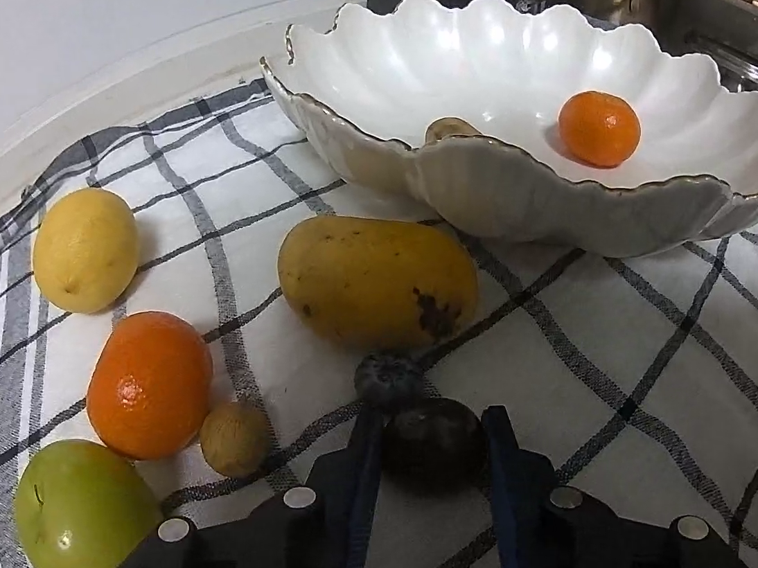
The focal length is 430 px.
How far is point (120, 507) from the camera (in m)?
0.08
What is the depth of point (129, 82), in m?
0.28
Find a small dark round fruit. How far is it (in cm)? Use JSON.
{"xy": [434, 444], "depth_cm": 10.6}
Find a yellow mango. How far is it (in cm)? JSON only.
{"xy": [373, 285], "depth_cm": 12.3}
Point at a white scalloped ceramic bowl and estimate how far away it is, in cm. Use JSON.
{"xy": [365, 87], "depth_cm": 24.2}
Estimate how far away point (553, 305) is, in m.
0.16
